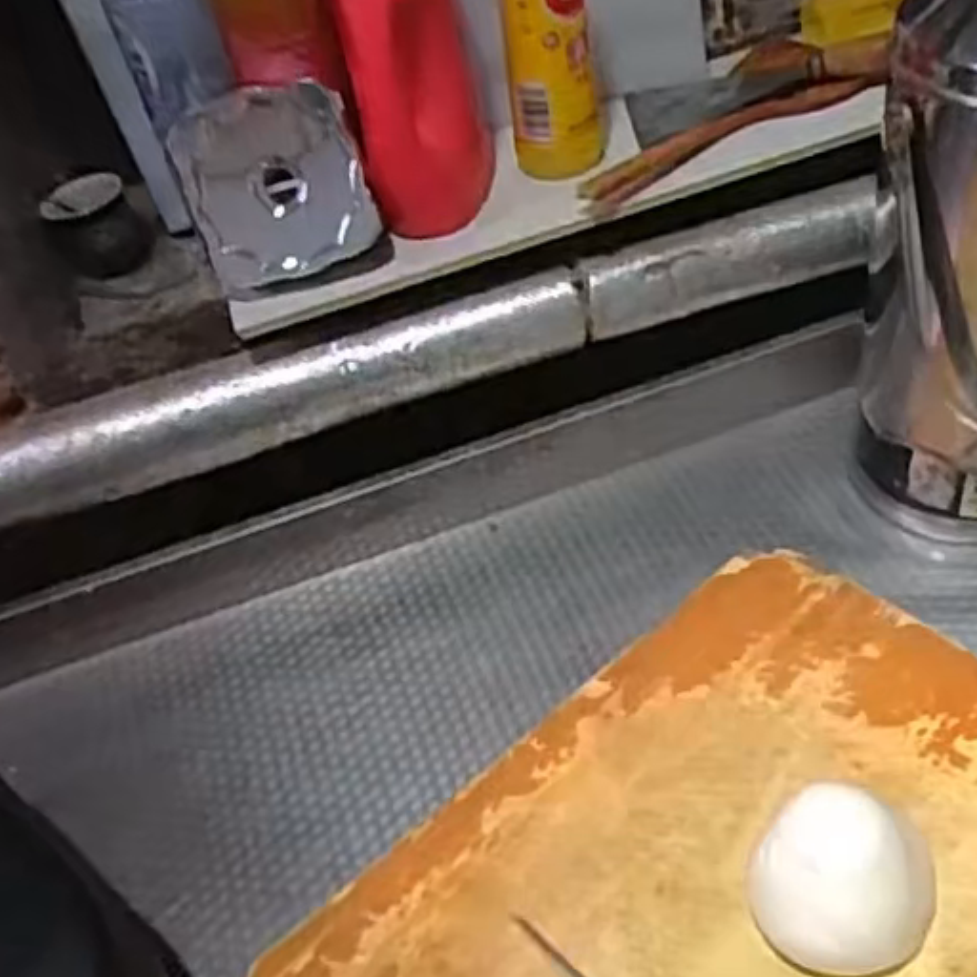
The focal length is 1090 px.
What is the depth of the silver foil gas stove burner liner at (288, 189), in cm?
64.5
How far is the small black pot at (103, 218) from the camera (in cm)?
69.9
